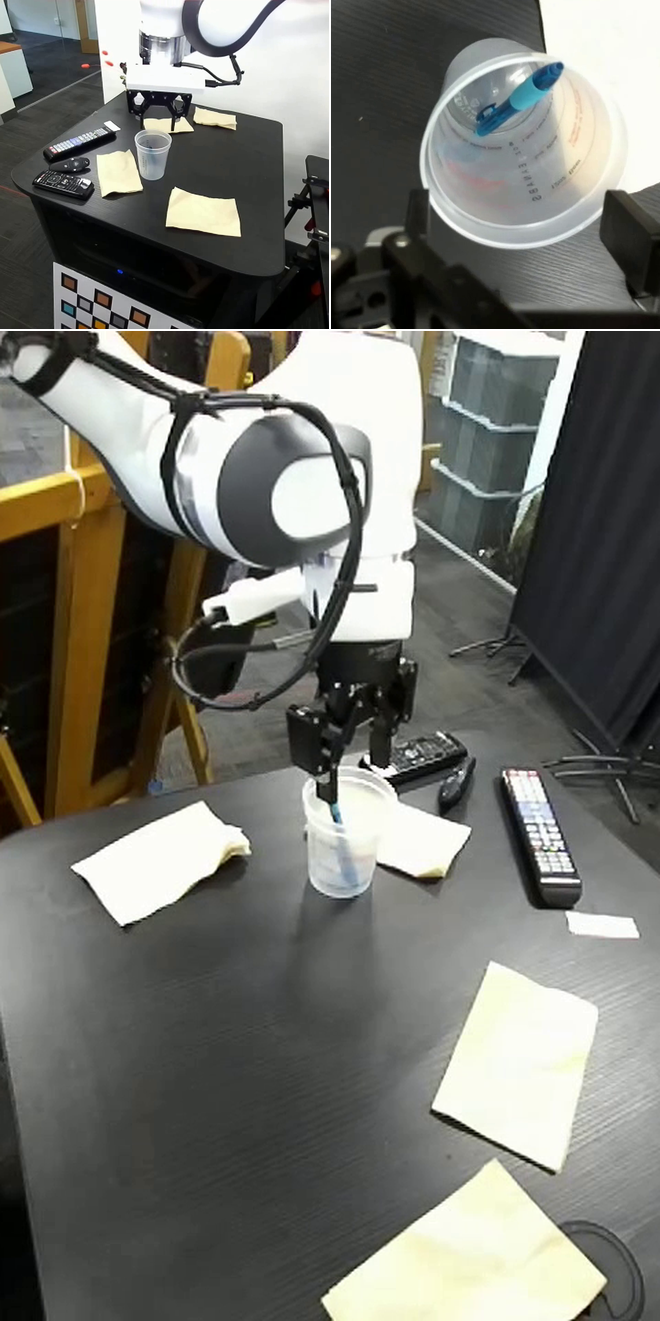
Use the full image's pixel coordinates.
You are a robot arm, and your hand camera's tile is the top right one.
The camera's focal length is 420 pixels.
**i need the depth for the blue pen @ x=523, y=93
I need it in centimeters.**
~19.0 centimetres.

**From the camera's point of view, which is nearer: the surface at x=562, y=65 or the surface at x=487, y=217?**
The surface at x=562, y=65.

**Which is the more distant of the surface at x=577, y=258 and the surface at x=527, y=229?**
The surface at x=577, y=258.

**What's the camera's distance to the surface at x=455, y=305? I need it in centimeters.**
~8.7 centimetres.

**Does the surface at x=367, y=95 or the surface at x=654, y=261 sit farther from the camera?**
The surface at x=367, y=95.

